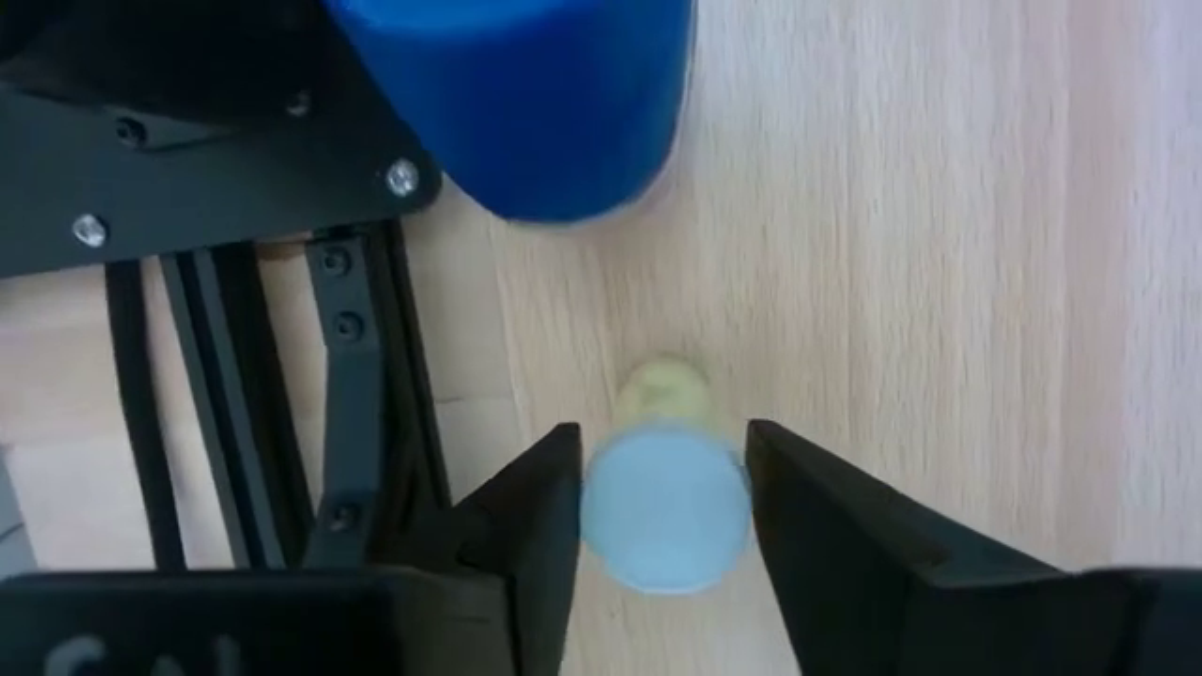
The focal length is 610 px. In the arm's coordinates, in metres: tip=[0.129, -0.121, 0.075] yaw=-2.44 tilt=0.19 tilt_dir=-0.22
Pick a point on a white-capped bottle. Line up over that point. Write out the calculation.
White-capped bottle: at (662, 506)
Spot straight below the gripper: (663, 449)
Gap right in the image ≈ 0.000 m
Gap up in the image ≈ -0.004 m
Image right, in the arm's axes = (cos(yaw), sin(yaw)) = (cos(-2.44), sin(-2.44)) = (-0.764, -0.645)
Image up, in the arm's axes = (-sin(yaw), cos(yaw)) = (0.645, -0.764)
Move = gap right · image right + gap up · image up = 0.000 · (-0.764, -0.645) + (-0.004) · (0.645, -0.764) = (-0.003, 0.003) m
Goal = tip + move = (0.129, -0.121) + (-0.003, 0.003) = (0.126, -0.118) m
Length of the move = √((-0.003)² + 0.003²) = 0.004 m
Lined up already (within 0.02 m)? 0.004 < 0.02, so yes
